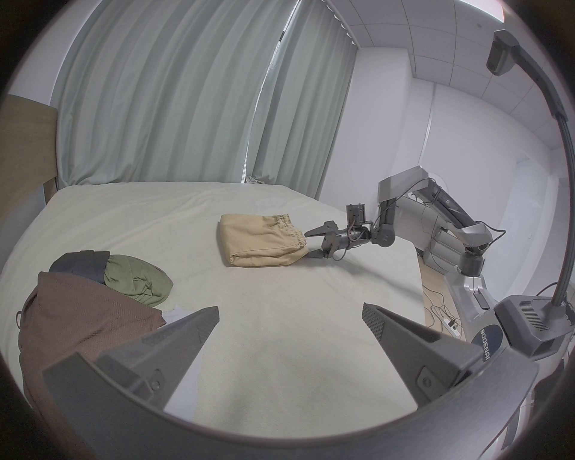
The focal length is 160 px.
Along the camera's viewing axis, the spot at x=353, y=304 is 0.3 meters out.
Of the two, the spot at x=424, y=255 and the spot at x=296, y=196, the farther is the spot at x=424, y=255.
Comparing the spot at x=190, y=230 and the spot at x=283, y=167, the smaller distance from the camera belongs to the spot at x=190, y=230.
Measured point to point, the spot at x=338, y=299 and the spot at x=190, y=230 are 0.5 meters apart.
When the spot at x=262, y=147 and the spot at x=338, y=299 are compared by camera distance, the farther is the spot at x=262, y=147.
